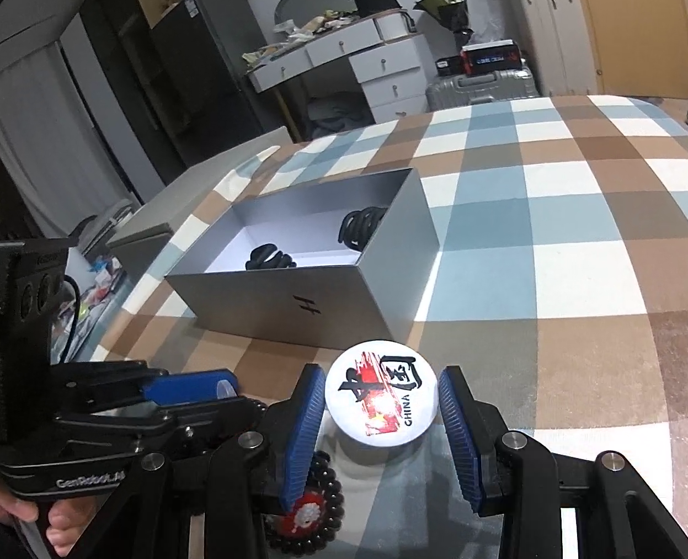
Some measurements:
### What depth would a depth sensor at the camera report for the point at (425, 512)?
11.1 cm

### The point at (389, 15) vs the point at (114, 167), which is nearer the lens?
the point at (389, 15)

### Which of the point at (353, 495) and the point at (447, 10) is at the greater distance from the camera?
the point at (447, 10)

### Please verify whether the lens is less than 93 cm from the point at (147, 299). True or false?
true

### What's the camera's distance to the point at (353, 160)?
45.4 cm

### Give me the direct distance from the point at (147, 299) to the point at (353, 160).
34.0 cm

